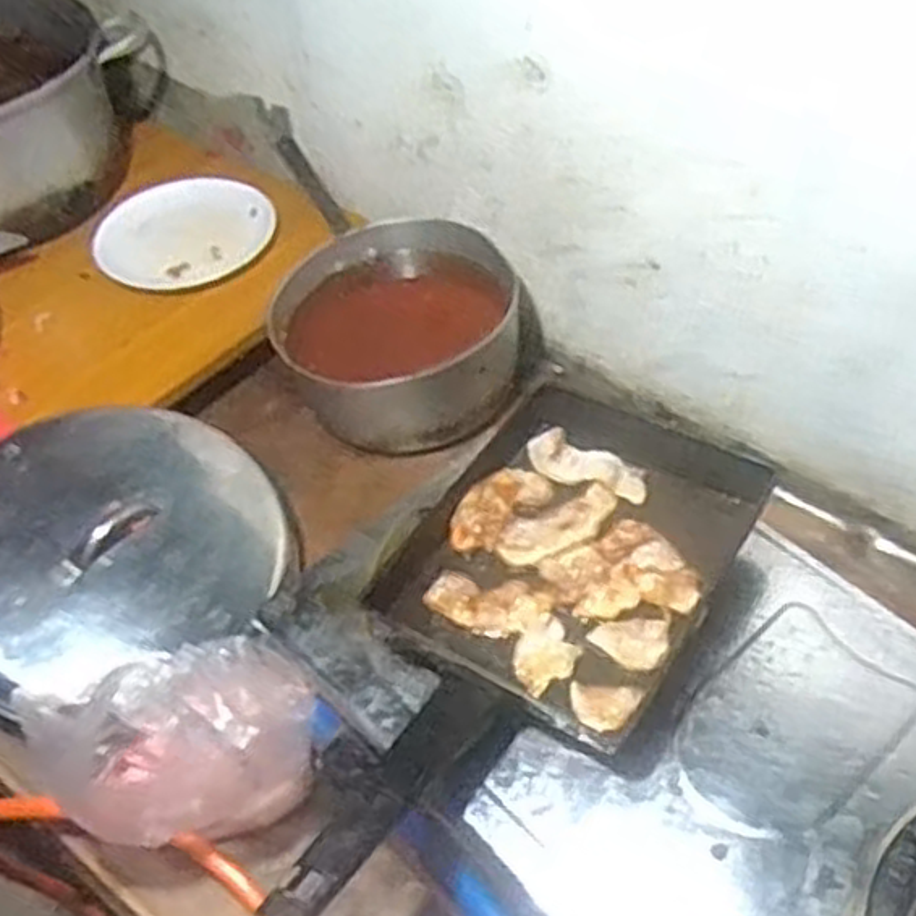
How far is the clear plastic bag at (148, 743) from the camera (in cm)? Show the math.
Edge pixels: (24, 742), (314, 742)
Actual size: about 19.5 cm
Size in the image = 314 - 24 = 290 px
Focal length: about 1080 px
Distance = focal length * actual size / size in the image = 1080 * 19.5 / 290 = 72.6 cm
